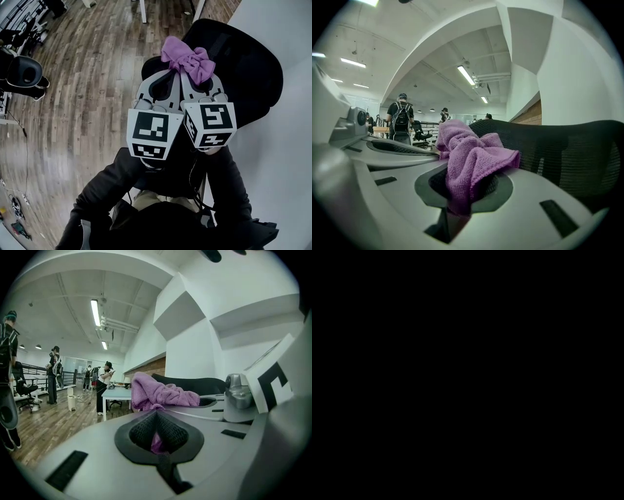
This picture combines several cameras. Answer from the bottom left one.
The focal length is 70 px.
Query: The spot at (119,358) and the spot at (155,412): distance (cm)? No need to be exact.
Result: About 493 centimetres.
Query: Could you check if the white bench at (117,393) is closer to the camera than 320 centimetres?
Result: yes
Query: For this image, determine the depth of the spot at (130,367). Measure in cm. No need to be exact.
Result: 253 centimetres, roughly.
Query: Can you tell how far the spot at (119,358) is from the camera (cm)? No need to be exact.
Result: About 432 centimetres from the camera.
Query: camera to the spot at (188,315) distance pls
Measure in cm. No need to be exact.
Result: Somewhere near 39 centimetres.
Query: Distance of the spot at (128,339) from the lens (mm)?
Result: Roughly 3302 millimetres.
